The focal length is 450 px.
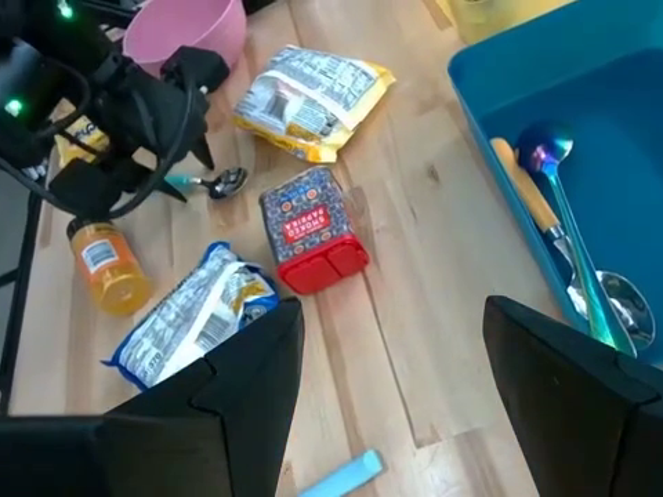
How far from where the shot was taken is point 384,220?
0.374m

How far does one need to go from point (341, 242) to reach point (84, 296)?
0.298 m

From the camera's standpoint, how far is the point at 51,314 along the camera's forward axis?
47.6 centimetres

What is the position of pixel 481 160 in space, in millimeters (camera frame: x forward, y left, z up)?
(364, -123, 72)

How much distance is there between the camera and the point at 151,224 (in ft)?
1.584

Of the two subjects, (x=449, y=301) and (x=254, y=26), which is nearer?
(x=449, y=301)

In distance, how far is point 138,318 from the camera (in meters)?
0.428

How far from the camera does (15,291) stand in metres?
0.517

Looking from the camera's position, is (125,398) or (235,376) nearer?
(235,376)

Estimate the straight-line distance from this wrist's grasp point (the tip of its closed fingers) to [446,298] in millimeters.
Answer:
225

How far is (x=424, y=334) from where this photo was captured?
12.49 inches

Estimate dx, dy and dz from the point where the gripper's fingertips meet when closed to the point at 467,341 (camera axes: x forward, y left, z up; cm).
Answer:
(19.5, -7.5, -4.6)

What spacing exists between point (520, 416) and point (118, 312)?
0.403 m

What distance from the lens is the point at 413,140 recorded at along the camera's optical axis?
0.401 meters

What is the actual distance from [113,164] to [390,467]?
1.058 feet

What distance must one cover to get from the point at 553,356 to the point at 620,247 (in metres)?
0.264

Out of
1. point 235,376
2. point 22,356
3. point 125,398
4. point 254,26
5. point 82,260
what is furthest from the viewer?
point 254,26

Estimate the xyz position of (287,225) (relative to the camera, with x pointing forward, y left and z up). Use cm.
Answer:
(35.4, 3.3, 1.8)

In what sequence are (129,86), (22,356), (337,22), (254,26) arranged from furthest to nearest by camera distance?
(254,26) > (337,22) > (22,356) > (129,86)

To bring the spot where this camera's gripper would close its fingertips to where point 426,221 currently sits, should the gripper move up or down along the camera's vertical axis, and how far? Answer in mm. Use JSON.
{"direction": "up", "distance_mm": 40}

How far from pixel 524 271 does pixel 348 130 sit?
0.653 feet

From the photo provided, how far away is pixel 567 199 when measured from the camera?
31.6 centimetres

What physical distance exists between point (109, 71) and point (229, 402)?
354 mm

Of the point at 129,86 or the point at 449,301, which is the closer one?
the point at 449,301

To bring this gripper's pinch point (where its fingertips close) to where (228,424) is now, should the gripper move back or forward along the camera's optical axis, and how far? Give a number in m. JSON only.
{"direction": "back", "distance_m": 0.046}

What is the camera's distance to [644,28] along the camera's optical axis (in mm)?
350

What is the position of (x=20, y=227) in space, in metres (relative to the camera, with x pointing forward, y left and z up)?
(2.129, 1.408, 0.097)
